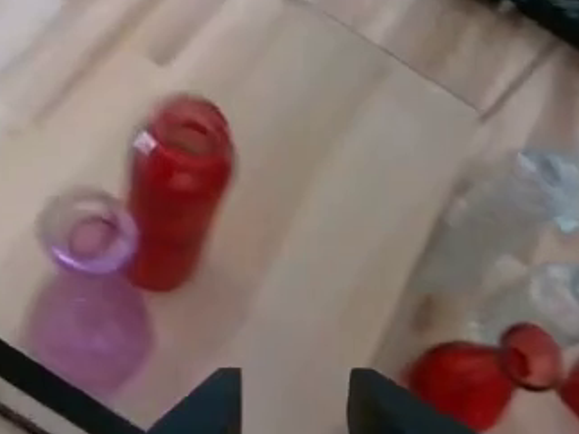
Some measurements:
On the horizontal axis of the image, the gripper is positioned relative to the pink vase at <88, 325> on the right.
Since the red vase at <466, 377> won't move, the pink vase at <88, 325> must go to the right in the image to meet it.
